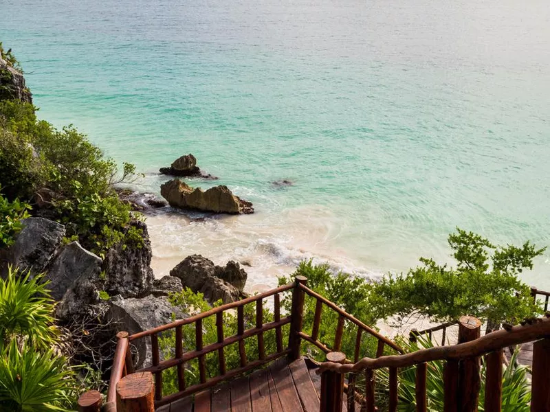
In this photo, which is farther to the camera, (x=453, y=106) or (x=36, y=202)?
(x=453, y=106)

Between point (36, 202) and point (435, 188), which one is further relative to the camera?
point (435, 188)

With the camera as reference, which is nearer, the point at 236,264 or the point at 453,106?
the point at 236,264

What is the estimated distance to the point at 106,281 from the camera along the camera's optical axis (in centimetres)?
984

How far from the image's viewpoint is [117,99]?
43.6 m

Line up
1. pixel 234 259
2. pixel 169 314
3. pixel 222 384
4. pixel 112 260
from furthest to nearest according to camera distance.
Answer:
pixel 234 259, pixel 112 260, pixel 169 314, pixel 222 384

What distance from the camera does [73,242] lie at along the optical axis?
9.02 m

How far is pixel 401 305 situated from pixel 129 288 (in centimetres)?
590

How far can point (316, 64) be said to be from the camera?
60500mm

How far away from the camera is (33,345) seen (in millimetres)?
6137

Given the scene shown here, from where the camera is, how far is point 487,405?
231 centimetres

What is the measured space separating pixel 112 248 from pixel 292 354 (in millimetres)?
5331

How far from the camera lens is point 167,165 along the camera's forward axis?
91.0 ft

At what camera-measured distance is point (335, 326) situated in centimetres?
810

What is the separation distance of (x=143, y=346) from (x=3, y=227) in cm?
339

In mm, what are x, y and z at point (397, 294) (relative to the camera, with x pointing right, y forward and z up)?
(2555, 10000, -1864)

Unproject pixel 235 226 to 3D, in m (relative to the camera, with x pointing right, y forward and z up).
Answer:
(-1.64, 19.86, -0.84)

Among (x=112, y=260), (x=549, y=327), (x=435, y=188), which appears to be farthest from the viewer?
(x=435, y=188)

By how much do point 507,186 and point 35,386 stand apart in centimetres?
2828

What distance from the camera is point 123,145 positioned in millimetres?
31750

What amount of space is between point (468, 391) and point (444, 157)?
3225cm

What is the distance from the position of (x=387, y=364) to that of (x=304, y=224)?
18225 millimetres

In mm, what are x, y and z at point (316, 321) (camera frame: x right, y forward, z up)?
(523, 6008, -1449)
